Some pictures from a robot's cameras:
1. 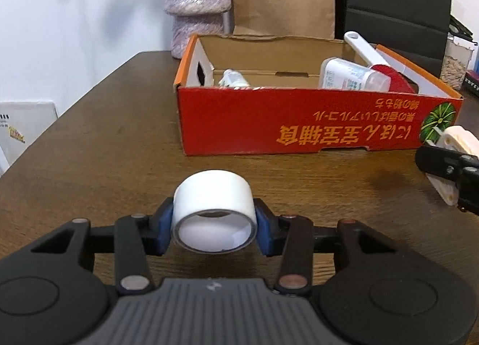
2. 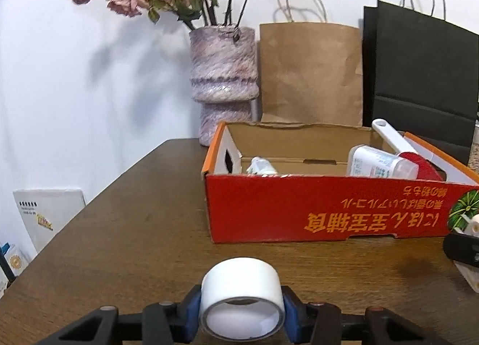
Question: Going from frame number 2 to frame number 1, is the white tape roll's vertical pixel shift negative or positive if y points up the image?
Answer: Positive.

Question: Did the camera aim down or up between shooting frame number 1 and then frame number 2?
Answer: Up.

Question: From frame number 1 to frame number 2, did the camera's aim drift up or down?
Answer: Up.

